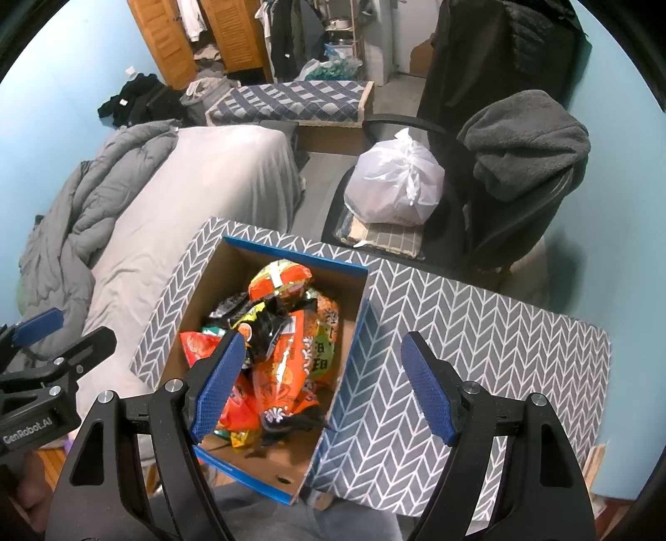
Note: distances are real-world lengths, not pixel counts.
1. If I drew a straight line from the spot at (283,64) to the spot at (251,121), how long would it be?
Roughly 701 mm.
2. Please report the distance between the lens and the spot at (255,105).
Roughly 1398 mm.
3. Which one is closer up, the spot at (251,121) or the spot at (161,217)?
The spot at (161,217).
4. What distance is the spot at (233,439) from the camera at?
Roughly 272 mm.
